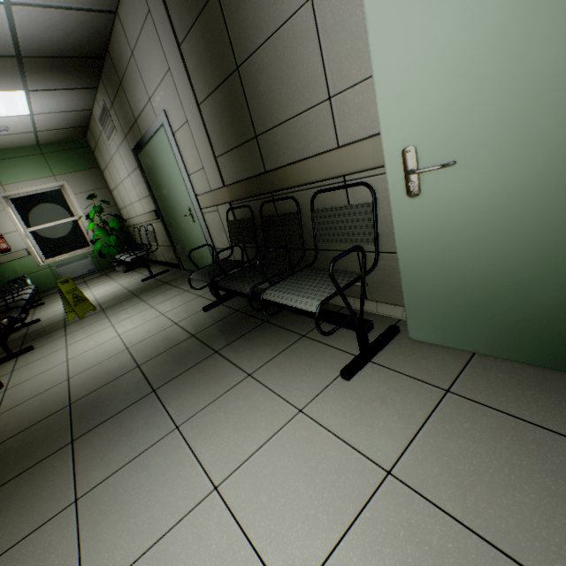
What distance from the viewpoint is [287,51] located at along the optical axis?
1785 millimetres

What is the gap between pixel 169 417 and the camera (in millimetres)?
1671

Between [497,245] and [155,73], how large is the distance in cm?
375

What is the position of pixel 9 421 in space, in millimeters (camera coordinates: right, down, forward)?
(-2038, 1031, 2107)

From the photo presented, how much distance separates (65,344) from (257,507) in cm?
335

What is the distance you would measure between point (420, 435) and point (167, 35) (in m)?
3.67

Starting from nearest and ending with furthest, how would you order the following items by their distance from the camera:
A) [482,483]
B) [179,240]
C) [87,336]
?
[482,483] → [87,336] → [179,240]

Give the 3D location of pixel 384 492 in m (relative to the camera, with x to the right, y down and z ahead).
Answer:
(0.36, 0.74, 1.01)

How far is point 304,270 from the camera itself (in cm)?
203

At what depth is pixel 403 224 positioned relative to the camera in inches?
56.1

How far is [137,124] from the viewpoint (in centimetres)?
417

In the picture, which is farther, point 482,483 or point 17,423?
point 17,423

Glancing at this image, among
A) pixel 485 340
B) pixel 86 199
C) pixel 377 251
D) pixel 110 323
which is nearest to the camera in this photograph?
pixel 485 340

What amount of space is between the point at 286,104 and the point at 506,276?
171 centimetres

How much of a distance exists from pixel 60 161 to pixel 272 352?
7.99 m

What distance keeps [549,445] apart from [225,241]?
3.26 meters

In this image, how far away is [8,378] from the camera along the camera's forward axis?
9.35ft

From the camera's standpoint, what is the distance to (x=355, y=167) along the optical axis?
171 centimetres

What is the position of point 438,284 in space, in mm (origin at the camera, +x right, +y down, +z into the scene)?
(787, 7, 1435)

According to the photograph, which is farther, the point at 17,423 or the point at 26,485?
the point at 17,423

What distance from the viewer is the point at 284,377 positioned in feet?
5.68

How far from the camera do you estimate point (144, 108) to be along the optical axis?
375 cm

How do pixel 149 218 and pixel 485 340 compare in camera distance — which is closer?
pixel 485 340
